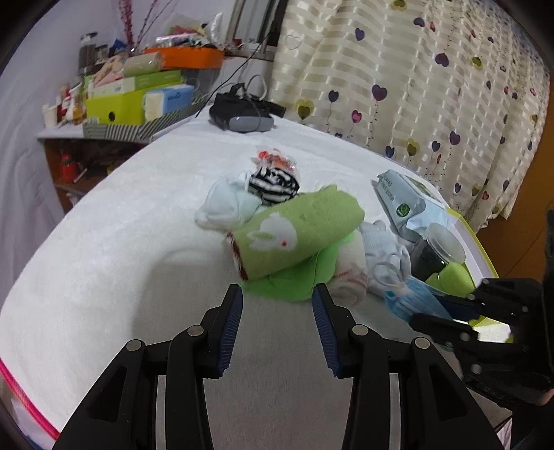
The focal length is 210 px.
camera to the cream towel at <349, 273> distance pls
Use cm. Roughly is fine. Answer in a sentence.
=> From where the picture was taken, the cream towel at <349, 273> is about 16 cm away.
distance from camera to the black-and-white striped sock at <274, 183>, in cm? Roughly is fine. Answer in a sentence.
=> The range from the camera to the black-and-white striped sock at <274, 183> is 20 cm.
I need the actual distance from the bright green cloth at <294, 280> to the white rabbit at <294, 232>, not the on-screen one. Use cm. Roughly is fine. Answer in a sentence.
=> The distance from the bright green cloth at <294, 280> to the white rabbit at <294, 232> is 4 cm.
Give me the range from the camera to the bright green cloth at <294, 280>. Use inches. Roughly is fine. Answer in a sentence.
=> The estimated depth of the bright green cloth at <294, 280> from the camera is 7 in.
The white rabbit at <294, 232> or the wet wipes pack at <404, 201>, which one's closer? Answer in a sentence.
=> Of the wet wipes pack at <404, 201> and the white rabbit at <294, 232>, the shallower in depth is the white rabbit.
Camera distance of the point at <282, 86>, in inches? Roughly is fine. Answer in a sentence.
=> Measured from the camera, the point at <282, 86> is 22 in away.
